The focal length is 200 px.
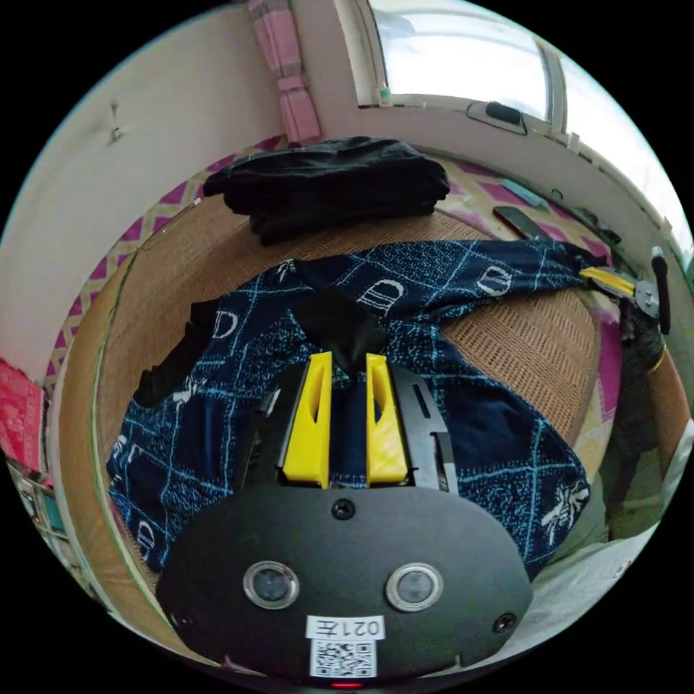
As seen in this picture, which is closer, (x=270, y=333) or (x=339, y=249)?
(x=270, y=333)

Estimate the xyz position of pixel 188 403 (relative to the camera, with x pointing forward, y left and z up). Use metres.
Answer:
(0.211, 0.210, -0.065)

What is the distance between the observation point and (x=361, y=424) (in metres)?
0.173

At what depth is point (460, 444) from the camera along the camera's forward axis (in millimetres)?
146

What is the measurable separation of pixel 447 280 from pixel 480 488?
23.5 centimetres

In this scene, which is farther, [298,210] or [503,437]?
[298,210]

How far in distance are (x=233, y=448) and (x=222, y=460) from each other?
0.021m

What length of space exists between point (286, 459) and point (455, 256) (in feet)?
1.036

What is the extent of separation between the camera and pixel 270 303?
259mm

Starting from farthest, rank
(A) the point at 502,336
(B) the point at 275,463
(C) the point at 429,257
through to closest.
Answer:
(C) the point at 429,257, (A) the point at 502,336, (B) the point at 275,463

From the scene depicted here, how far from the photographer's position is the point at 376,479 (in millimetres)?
60

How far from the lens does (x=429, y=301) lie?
0.212 m

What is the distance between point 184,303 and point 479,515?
493 mm

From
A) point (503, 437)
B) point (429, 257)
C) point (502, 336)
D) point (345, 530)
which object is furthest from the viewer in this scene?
point (429, 257)

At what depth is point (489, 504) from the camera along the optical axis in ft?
0.396

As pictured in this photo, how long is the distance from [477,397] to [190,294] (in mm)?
505

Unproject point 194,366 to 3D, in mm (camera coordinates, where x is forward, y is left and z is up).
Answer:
(234, 216, -18)

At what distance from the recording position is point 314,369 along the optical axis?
107 millimetres

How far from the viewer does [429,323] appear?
20.4 cm

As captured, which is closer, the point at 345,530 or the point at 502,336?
the point at 345,530

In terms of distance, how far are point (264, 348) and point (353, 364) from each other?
10.6cm

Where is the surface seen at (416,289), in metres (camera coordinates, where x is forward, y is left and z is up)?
(0.233, -0.080, 0.078)

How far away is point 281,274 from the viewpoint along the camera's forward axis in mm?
277
